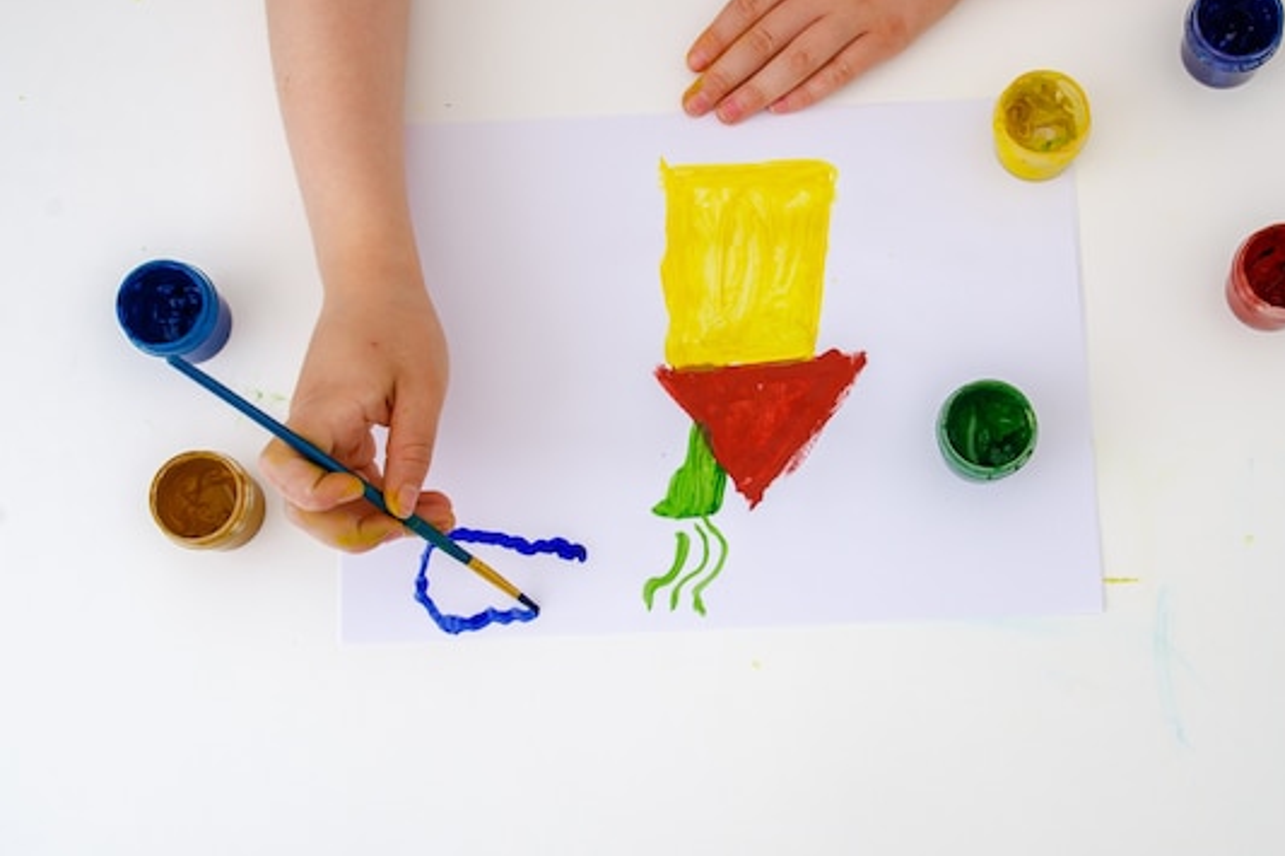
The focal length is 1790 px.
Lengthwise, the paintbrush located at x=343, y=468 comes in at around 15.4cm.
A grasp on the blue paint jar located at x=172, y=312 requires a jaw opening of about 3.7cm.
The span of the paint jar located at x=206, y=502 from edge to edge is 4.3cm.
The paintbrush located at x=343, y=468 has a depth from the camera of 60.3cm.
